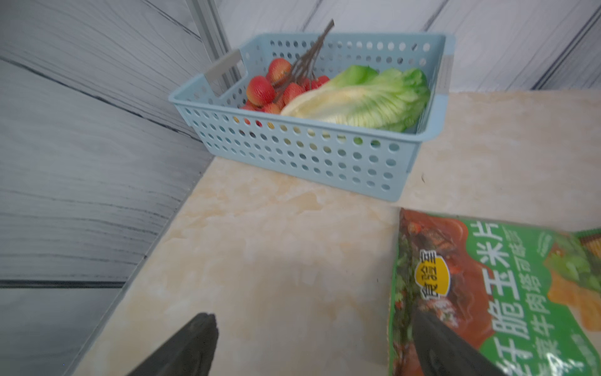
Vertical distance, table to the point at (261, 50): 7.8 centimeters
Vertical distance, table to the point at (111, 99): 9.3 centimeters
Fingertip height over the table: 7.9 centimeters
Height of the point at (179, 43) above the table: 10.6 centimeters
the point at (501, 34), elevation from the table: 6.9 centimeters
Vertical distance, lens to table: 18.4 centimeters
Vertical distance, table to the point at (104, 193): 2.9 centimeters
